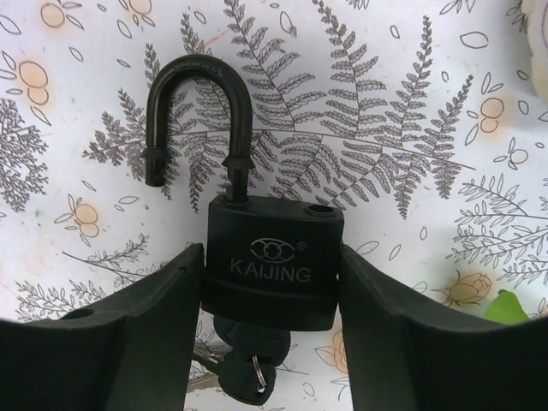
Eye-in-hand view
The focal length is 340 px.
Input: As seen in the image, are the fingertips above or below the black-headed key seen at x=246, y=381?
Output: above
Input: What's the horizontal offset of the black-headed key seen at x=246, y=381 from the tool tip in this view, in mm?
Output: 12mm to the left
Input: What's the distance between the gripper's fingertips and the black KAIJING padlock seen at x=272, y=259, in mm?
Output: 21mm
